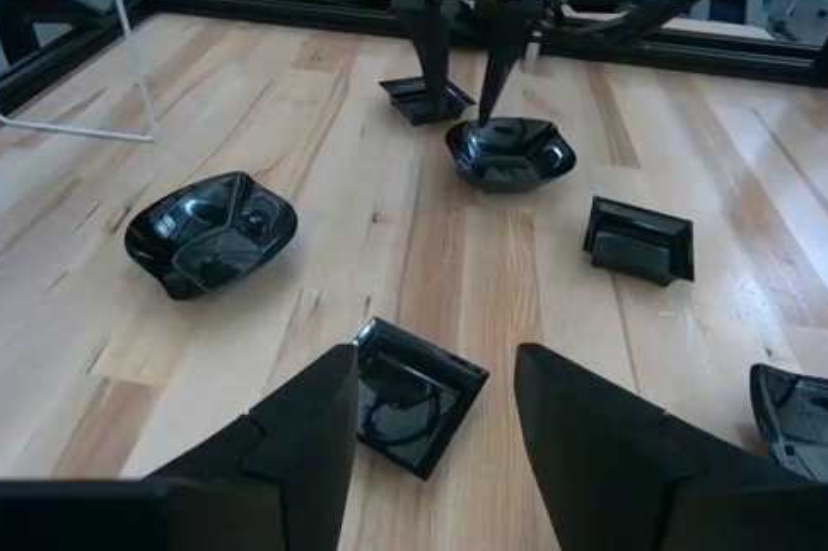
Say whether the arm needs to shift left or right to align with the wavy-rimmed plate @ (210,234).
Left.

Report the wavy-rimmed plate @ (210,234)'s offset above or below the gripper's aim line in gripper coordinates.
25 mm down.

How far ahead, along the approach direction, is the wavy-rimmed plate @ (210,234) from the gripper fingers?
192 mm.

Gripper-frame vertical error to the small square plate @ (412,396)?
80 mm down.

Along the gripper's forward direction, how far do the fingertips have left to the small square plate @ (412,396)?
118 mm.

